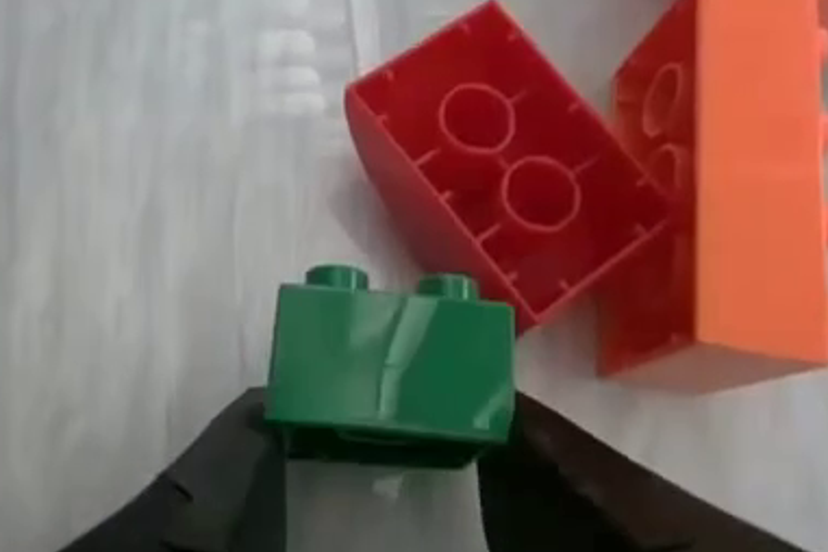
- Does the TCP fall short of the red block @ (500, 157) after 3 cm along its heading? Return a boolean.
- False
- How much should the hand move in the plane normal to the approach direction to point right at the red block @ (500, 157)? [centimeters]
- Move the gripper 2.0 cm right and 3.7 cm up.
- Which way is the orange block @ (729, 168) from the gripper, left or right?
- For the orange block @ (729, 168), it's right.
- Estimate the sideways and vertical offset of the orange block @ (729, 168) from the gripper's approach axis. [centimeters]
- Move 5.2 cm right and 3.7 cm up.
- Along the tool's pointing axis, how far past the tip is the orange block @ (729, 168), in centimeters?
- 1.0 cm more.
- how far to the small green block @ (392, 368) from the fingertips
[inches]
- 1.0 in, roughly.
